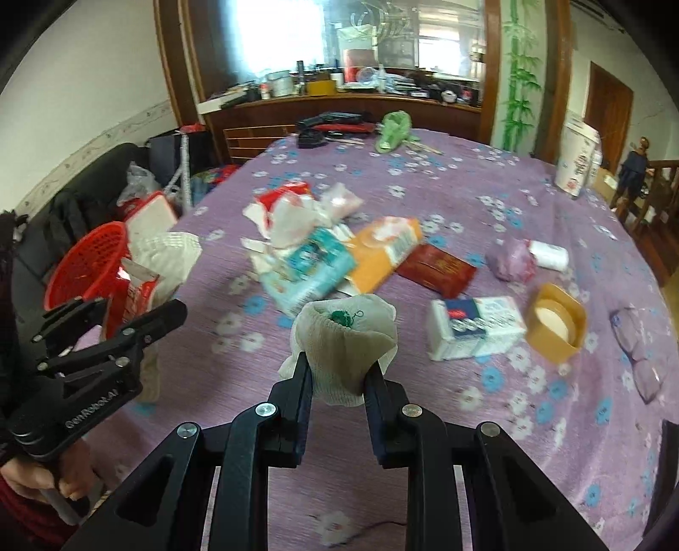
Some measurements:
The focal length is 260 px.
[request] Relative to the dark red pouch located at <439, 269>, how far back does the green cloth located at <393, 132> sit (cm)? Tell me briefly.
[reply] 27.3 centimetres behind.
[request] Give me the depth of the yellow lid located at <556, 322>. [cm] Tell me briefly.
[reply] Estimated at 19.1 centimetres.
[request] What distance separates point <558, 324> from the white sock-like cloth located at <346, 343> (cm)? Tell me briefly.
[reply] Somewhere around 24.0 centimetres.
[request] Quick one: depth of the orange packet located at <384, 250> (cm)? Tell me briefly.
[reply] It's 23.5 centimetres away.
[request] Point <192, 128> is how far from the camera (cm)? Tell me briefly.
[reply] About 94.1 centimetres.
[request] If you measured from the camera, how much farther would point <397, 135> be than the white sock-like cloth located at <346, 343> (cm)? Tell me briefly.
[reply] 39.3 centimetres more distance.
